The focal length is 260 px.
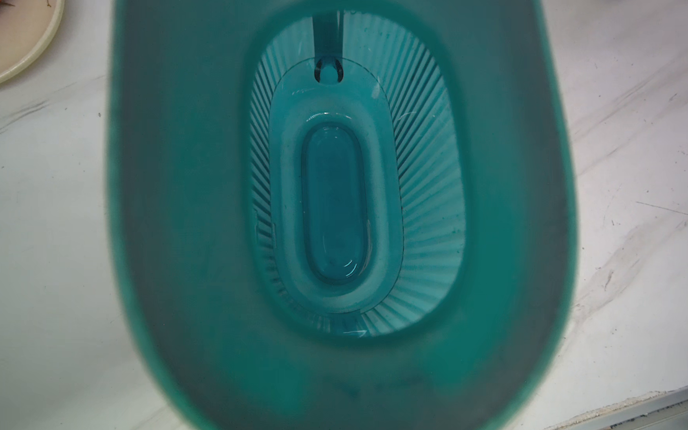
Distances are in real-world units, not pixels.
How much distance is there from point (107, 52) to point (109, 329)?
0.660ft

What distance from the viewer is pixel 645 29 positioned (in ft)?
0.936

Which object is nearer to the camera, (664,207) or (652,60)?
(664,207)

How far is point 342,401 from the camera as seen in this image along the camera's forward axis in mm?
67

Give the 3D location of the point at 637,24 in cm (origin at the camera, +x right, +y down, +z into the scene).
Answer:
(33.8, -20.6, 28.5)

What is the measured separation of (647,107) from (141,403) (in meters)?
0.535

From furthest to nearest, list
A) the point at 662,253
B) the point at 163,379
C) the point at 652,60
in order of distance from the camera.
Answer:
the point at 652,60
the point at 662,253
the point at 163,379

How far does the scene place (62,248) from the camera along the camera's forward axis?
0.201m

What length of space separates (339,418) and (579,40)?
400 mm

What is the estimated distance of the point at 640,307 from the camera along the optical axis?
238 millimetres

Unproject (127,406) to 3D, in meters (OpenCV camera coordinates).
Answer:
(-0.150, 0.124, 0.191)

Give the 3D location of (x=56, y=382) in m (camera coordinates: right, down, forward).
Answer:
(-0.194, 0.106, 0.189)

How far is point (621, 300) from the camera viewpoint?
23.7cm

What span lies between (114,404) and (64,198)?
0.142 metres

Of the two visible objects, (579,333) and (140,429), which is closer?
(140,429)

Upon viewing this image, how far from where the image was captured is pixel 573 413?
8.56 inches

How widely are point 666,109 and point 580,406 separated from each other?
1.024 ft

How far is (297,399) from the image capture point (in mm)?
67

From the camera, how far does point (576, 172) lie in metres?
0.251

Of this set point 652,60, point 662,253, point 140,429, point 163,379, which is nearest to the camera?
point 163,379

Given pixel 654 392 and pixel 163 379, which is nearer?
pixel 163 379

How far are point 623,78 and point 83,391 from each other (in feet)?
1.815

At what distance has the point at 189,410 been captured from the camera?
62 millimetres
